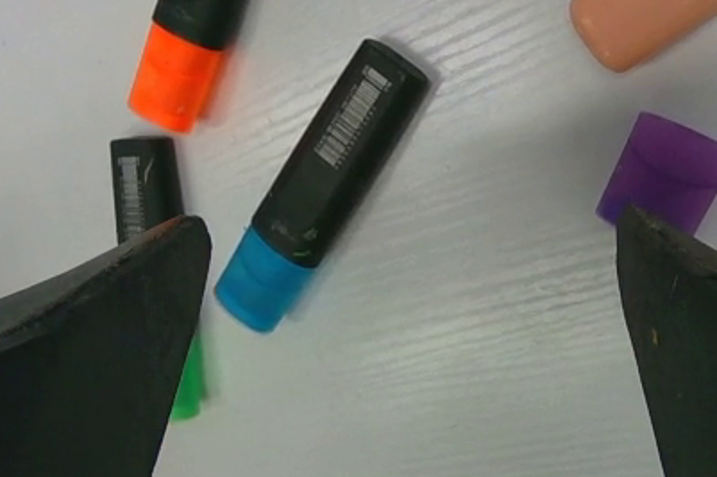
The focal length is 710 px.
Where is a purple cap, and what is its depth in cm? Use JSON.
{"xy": [671, 172], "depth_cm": 18.4}
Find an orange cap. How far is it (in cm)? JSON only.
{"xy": [177, 70], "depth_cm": 23.2}
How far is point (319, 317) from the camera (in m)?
0.245
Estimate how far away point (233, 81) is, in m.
0.242
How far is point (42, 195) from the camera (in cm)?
28.3
